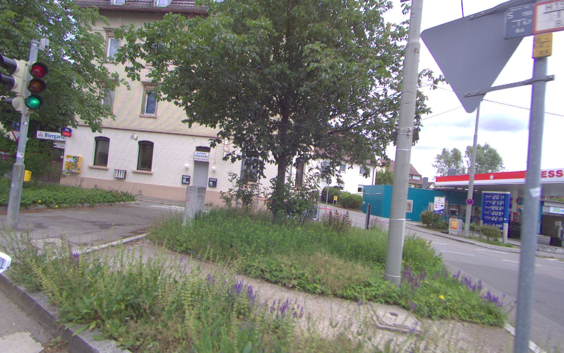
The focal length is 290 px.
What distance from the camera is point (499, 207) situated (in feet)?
64.2

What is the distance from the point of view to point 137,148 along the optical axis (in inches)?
745

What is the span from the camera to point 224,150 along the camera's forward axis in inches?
687

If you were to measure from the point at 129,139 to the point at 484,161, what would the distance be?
150 ft

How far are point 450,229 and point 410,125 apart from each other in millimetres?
19933

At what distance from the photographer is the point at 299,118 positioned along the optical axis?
8.04 metres

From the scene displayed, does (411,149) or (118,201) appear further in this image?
(118,201)

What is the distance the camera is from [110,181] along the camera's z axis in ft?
62.1

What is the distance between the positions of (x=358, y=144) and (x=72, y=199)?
9020 millimetres

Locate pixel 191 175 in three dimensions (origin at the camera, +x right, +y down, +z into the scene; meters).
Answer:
(-5.90, -0.57, 18.56)

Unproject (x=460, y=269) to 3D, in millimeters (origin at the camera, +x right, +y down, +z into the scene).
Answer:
(5017, 2331, 8215)

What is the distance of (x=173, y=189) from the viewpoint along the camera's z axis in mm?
18560

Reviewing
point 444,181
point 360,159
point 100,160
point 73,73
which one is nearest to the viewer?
point 360,159

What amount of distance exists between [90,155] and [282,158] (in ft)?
52.5

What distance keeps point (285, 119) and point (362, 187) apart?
39.9m

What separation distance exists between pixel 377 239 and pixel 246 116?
431 cm

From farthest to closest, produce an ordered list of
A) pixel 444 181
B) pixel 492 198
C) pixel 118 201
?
pixel 444 181
pixel 492 198
pixel 118 201

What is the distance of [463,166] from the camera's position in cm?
4377

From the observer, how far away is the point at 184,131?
731 inches

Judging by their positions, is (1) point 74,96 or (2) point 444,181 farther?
(2) point 444,181

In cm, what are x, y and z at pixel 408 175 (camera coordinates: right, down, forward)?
(201, -14, 466)

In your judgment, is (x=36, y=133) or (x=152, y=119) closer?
(x=152, y=119)

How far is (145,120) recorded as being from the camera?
18.8m
